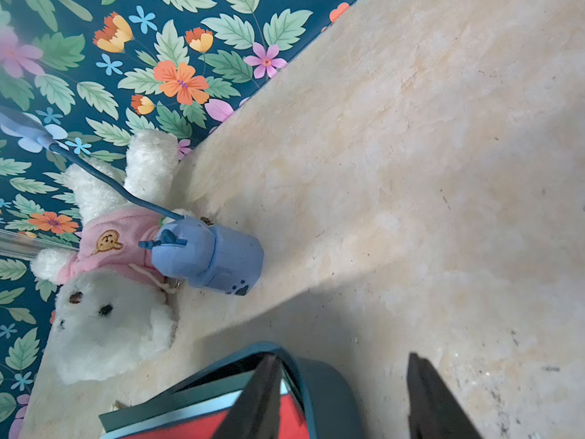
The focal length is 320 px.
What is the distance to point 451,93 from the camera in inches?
10.06

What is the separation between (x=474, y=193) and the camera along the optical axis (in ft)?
0.713

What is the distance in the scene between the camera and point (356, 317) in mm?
258

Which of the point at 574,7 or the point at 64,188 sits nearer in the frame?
the point at 574,7

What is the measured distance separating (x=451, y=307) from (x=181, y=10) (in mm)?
461

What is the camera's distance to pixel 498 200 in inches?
8.04

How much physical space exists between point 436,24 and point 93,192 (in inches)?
20.15

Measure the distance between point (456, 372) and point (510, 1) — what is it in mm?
276

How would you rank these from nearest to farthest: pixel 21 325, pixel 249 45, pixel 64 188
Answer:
pixel 249 45, pixel 64 188, pixel 21 325

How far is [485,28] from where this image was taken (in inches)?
9.83

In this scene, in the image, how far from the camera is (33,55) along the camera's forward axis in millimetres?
476

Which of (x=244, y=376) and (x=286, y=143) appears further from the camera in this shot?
(x=286, y=143)

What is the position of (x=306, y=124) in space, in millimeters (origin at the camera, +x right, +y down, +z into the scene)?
(19, -108, 386)

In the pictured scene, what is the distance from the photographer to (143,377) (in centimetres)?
45.9

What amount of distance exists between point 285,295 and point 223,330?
9.6cm

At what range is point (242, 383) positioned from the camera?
0.215m

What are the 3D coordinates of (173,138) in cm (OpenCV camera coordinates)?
(-18.5, -12.2, 53.2)

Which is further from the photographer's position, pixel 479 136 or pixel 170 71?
pixel 170 71

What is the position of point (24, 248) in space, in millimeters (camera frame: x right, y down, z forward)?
(-593, 55, 822)

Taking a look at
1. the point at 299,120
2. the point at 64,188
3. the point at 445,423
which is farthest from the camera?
the point at 64,188

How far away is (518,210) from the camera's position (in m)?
0.194

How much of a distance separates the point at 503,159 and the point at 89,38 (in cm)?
52.6

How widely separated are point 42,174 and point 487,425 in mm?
774
